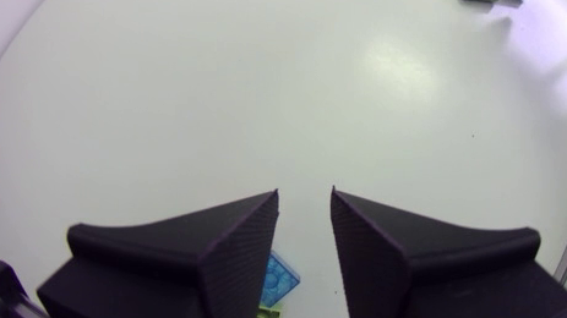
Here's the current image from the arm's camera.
The surface at 143,157 is how far from the surface at 315,127 in inches? 6 inches
The surface at 101,219 is how far from the surface at 159,25 in inches? 9 inches
The surface at 287,122 is how far from the surface at 162,100 in inches? 5 inches
Verify: the surface at 159,25 has smaller depth from the camera than the surface at 101,219. Write 1 for yes and 0 for no. 0
